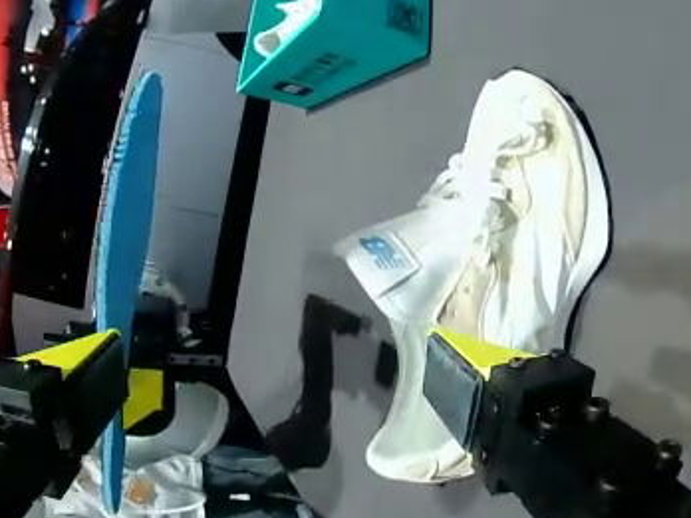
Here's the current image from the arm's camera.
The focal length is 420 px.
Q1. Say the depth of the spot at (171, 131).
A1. 2.33 metres

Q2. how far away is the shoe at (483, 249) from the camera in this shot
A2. 0.23 metres

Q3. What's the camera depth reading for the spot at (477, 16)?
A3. 0.36 metres

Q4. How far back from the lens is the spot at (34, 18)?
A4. 4.20 metres

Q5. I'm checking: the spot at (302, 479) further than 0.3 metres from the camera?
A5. yes

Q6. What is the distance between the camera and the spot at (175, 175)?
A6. 2.39 metres

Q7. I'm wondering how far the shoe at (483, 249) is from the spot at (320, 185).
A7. 0.47 metres

